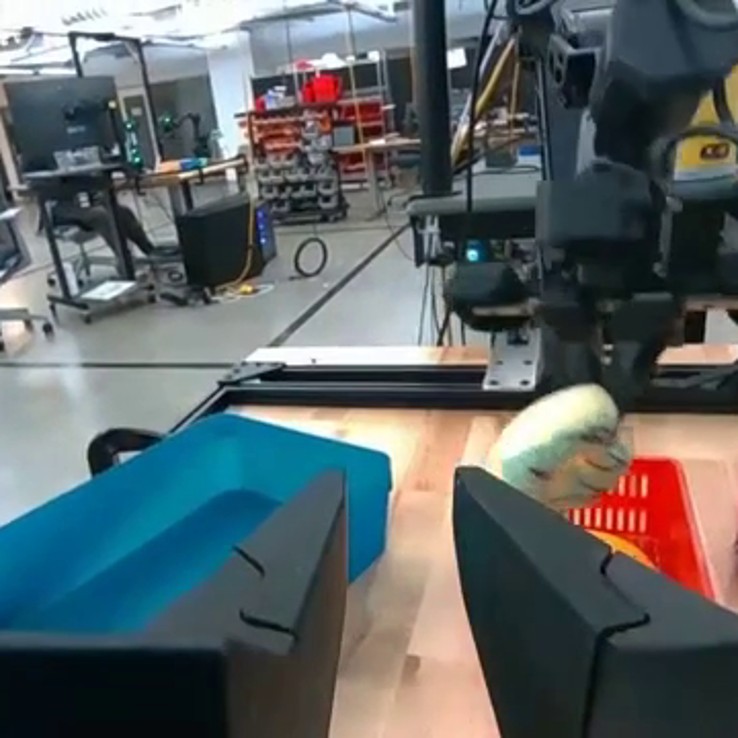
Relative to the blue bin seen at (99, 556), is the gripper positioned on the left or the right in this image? right
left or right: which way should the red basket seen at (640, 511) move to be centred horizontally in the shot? left
